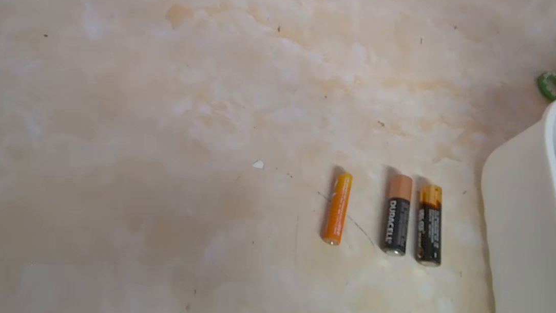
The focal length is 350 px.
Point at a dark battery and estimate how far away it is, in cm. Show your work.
Position in the image: (430, 195)
Edge pixels: (428, 184), (428, 264)
Apparent span = 264 - 184 = 80 px
Actual span ≈ 5.0 cm
Distance = focal length × actual span / apparent span = 350 × 5.0 / 80 = 21.9 cm
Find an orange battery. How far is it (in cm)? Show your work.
Position in the image: (341, 195)
Edge pixels: (330, 244), (347, 173)
Apparent span = √((347 - 330)² + (244 - 173)²) = 73 px
Actual span ≈ 4.3 cm
Distance = focal length × actual span / apparent span = 350 × 4.3 / 73 = 20.6 cm
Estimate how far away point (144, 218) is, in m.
0.186
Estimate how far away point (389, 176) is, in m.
0.241
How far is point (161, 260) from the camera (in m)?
0.181
